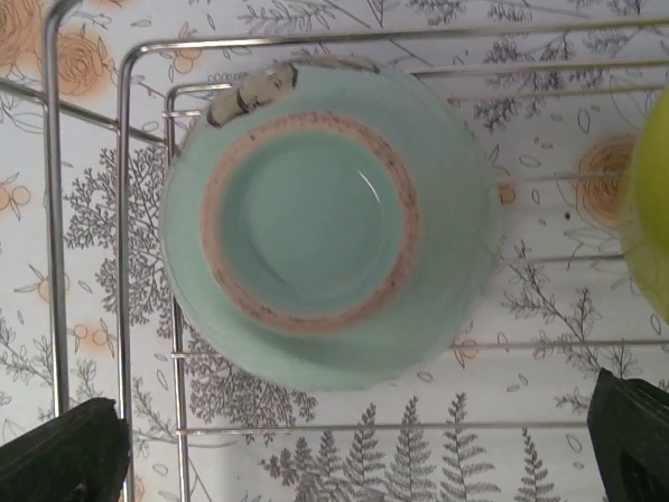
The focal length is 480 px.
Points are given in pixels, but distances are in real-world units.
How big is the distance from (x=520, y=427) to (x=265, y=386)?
0.11m

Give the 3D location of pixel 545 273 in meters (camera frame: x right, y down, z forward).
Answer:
(0.087, 0.010, 0.197)

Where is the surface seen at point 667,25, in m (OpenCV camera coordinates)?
(0.137, -0.093, 0.193)

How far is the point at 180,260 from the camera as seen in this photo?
128mm

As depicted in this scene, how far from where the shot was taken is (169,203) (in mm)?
132

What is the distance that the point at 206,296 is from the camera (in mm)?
124

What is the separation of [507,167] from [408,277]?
0.350ft

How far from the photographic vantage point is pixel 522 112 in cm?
19.7

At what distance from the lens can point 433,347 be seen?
0.459ft

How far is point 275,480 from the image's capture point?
0.672 feet

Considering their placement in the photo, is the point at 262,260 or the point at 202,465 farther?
the point at 202,465

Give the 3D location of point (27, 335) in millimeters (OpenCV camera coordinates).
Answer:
(-135, 37, 213)

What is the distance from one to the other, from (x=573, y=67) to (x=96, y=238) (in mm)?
214

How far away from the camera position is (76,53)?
0.21m

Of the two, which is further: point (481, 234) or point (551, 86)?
point (551, 86)

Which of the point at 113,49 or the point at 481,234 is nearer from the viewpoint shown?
the point at 481,234

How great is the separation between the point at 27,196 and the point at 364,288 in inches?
6.91

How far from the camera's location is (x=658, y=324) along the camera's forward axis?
0.19 m

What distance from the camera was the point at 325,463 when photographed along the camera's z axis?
8.01 inches

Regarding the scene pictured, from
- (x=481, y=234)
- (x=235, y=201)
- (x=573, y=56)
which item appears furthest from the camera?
(x=573, y=56)

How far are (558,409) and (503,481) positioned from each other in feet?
0.12

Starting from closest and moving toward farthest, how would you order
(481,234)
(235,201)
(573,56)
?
(235,201) < (481,234) < (573,56)

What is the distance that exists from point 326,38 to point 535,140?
0.10 m
